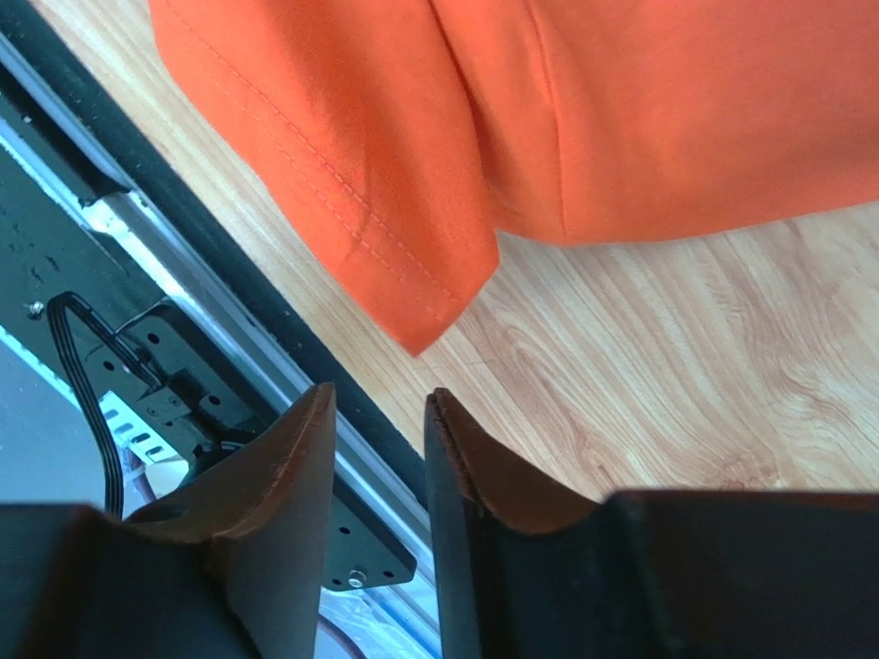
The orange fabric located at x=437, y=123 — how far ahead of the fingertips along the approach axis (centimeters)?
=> Ignoring sideways offset, the orange fabric located at x=437, y=123 is ahead of the fingertips along the gripper's axis by 7.3 centimeters.
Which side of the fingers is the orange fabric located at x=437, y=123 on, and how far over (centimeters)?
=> I need to move sideways to line up with the orange fabric located at x=437, y=123, and the move is 1.7 centimeters right.
